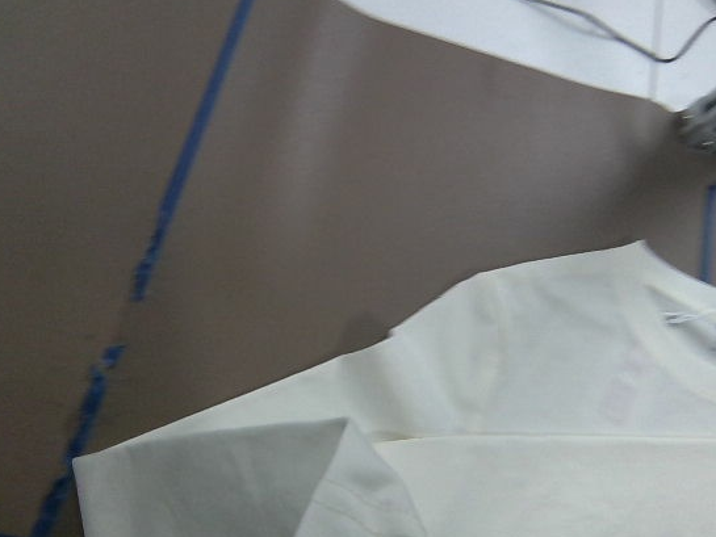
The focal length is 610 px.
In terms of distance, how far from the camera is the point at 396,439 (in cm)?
38.2

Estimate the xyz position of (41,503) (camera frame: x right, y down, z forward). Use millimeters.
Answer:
(-172, 128, 338)

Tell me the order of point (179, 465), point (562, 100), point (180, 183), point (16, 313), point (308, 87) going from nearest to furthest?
1. point (179, 465)
2. point (16, 313)
3. point (180, 183)
4. point (308, 87)
5. point (562, 100)

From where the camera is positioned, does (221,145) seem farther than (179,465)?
Yes

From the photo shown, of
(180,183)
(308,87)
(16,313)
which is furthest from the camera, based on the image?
(308,87)

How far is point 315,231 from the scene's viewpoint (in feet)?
1.364

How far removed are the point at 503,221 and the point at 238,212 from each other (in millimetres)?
189

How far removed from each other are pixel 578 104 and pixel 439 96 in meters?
0.118

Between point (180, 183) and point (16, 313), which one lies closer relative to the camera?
point (16, 313)

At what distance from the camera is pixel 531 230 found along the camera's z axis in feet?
1.464

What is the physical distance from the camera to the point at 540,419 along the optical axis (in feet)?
1.320

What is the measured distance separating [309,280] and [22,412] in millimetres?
181

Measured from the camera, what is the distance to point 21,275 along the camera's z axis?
0.373m

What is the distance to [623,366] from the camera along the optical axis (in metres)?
0.426

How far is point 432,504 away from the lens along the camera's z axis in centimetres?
37.4

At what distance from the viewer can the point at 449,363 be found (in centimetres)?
40.4

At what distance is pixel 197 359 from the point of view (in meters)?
0.376

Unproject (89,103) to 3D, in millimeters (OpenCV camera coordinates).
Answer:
(-179, -110, 416)

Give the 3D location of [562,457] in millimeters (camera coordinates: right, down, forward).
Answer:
(135, 125, 397)

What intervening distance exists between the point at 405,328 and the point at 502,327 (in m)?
0.069

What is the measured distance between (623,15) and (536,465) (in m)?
0.529

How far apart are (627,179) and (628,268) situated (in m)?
0.076

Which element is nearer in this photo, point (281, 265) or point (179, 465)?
point (179, 465)
